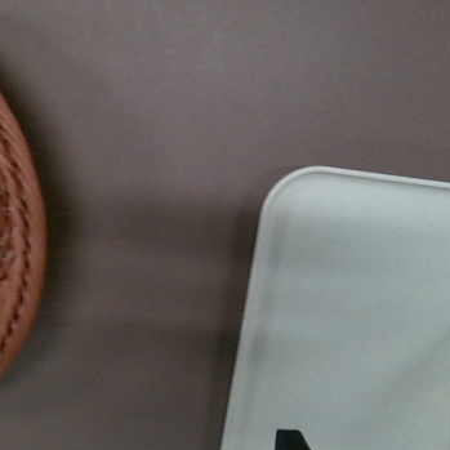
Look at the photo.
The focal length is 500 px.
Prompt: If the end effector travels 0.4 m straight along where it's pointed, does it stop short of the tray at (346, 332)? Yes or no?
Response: No

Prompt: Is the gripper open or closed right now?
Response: I can't tell, because only a small dark tip that may belong to the gripper shows at the bottom edge.

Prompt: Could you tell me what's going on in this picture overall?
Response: The camera looks down at a plain brownish-grey surface. A pale, tray-like object with a rounded corner and a thin raised rim fills the lower right, and an orange-brown item with a braided-looking pattern and a curved edge pokes in from the left. A small black tip also shows at the bottom.

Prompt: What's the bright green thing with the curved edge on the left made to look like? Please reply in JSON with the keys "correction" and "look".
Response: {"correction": "It isn't bright green; it is orange-brown.", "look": "woven or braided"}

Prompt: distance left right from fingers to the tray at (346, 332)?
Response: 0.134 m to the right

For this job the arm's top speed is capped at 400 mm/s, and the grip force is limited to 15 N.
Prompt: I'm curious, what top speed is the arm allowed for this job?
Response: The arm's top speed is capped at 400 mm/s.

